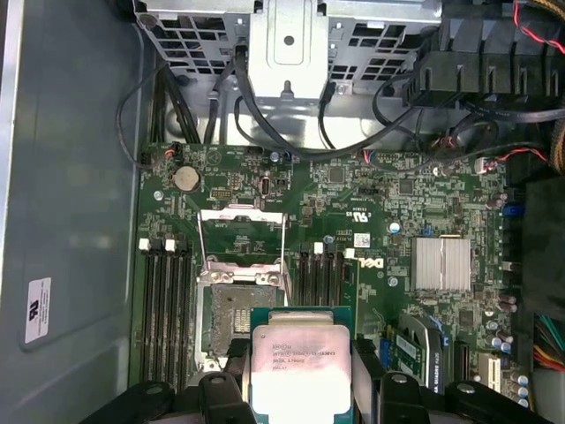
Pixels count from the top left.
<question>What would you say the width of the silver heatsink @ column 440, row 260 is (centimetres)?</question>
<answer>Close to 4.5 cm.</answer>
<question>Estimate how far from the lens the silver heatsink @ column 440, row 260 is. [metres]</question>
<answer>It's roughly 0.277 m from the lens.</answer>
